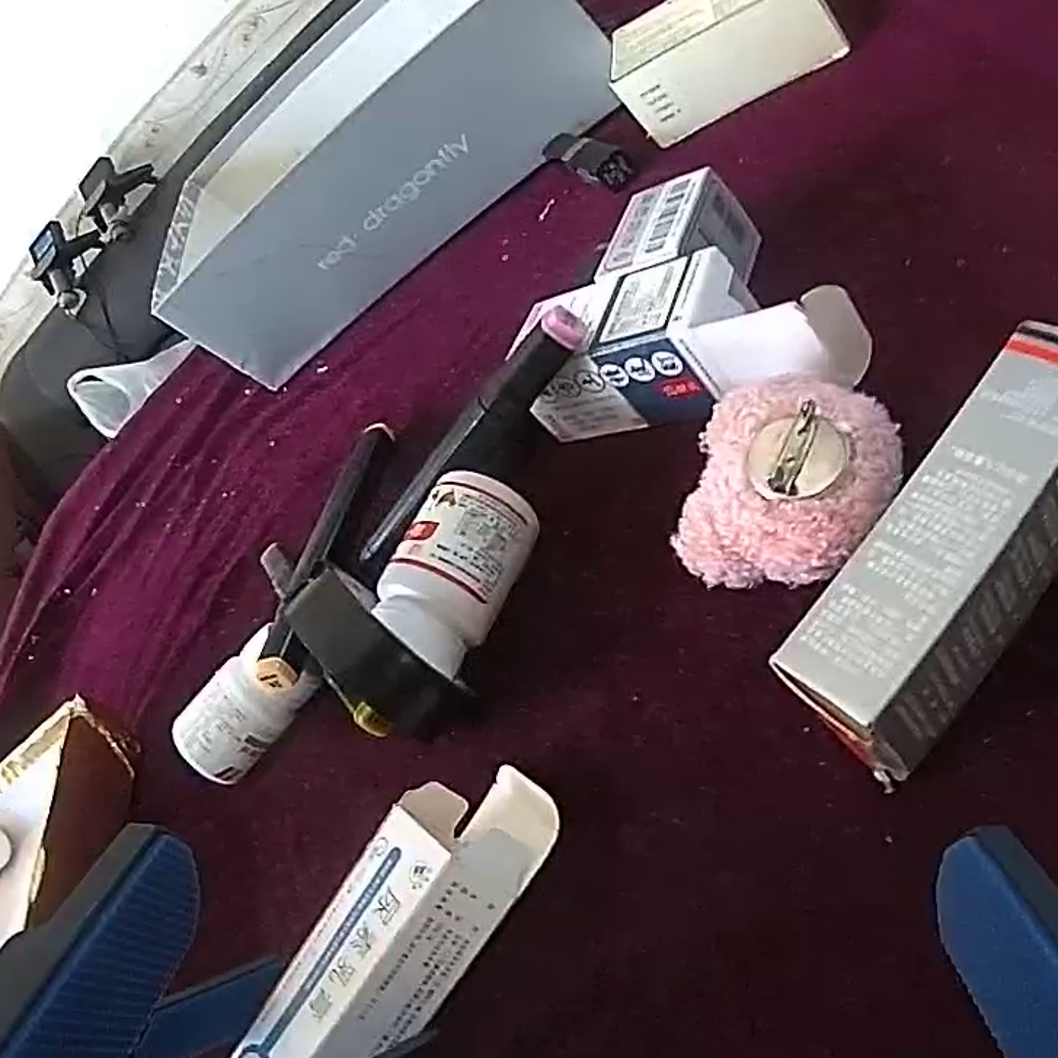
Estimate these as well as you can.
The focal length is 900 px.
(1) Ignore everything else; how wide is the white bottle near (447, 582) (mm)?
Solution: approximately 34 mm
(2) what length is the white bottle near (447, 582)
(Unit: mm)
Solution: approximately 57 mm
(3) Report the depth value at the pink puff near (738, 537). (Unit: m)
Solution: approximately 0.201 m
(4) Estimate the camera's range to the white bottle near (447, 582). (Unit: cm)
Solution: approximately 25.2 cm
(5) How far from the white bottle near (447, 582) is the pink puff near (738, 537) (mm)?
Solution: approximately 89 mm
